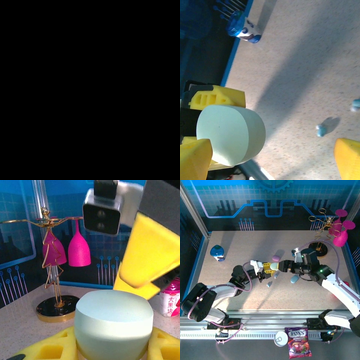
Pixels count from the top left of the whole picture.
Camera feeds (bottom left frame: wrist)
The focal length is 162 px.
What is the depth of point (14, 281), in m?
0.651
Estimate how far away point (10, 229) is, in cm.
61.6
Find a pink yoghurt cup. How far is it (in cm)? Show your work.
Pixel: (173, 298)
Edges: (165, 316), (179, 278)
Size in pixels = √((179 − 165)² + (316 − 278)²) = 40 px
Real size ≈ 12.7 cm
Depth = focal length × real size / size in pixels = 162 × 12.7 / 40 = 51.4 cm
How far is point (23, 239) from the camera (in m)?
0.678
